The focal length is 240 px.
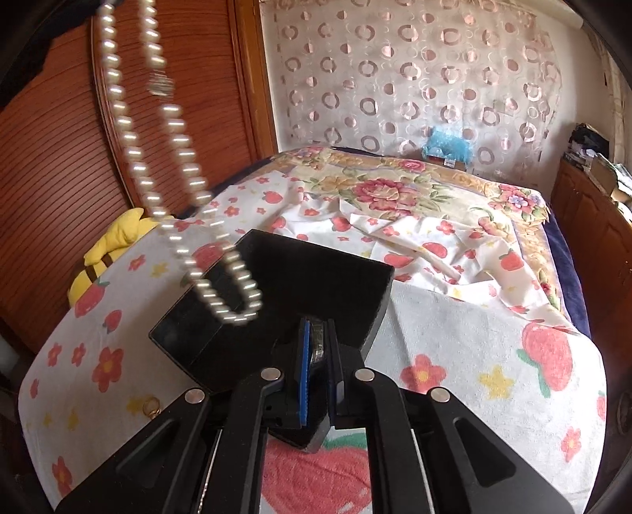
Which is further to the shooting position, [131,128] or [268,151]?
[268,151]

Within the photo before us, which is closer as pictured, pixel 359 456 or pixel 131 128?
pixel 359 456

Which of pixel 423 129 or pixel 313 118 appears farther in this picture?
pixel 313 118

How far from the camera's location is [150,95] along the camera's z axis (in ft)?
1.858

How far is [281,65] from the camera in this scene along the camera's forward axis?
1538 mm

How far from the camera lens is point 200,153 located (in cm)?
89.4

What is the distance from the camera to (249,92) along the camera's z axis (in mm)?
980

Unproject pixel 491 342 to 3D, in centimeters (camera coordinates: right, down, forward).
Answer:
(15.2, 6.5, 16.1)

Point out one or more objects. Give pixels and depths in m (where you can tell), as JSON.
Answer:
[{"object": "wooden wardrobe", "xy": [59, 158]}, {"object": "black angular jewelry box", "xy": [300, 285], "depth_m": 0.209}, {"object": "small gold ring", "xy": [151, 405]}]

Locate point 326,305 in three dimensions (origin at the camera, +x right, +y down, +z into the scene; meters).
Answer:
(0.010, 0.032, 0.203)

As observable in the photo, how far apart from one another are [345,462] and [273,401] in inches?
3.86

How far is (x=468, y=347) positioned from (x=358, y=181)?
96.8 cm

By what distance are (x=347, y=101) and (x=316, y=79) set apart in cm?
32.8

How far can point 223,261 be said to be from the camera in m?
0.187

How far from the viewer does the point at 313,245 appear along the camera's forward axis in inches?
7.23

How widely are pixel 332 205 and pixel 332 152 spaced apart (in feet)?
1.769

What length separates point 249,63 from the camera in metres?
0.904

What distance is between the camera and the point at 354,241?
2.272 ft
